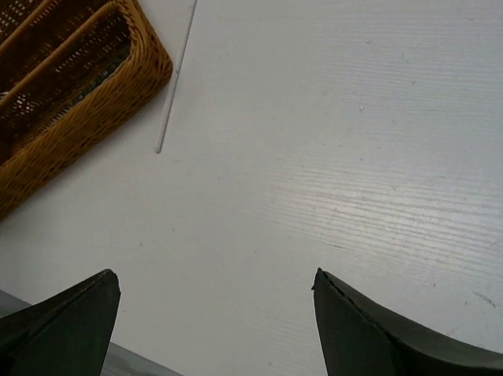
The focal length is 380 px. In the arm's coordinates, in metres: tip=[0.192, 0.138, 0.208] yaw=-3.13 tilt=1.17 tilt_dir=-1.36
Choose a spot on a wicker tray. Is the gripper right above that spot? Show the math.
Wicker tray: pixel (35, 77)
Spot straight below the gripper: (321, 306)
Error right in the image ≈ -0.325 m
Error up in the image ≈ 0.279 m
Image right, in the arm's axes = (cos(yaw), sin(yaw)) = (cos(-3.13), sin(-3.13)) = (-1.000, -0.012)
Image up, in the arm's axes = (-sin(yaw), cos(yaw)) = (0.012, -1.000)
Move = error right * image right + error up * image up = -0.325 * (-1.000, -0.012) + 0.279 * (0.012, -1.000) = (0.328, -0.275) m
New position = tip + move = (0.192, 0.138) + (0.328, -0.275) = (0.520, -0.137) m
Length of the move = sqrt(0.328^2 + (-0.275)^2) = 0.428 m
Lined up (within 0.02 m)? 0.428 >= 0.02, so no
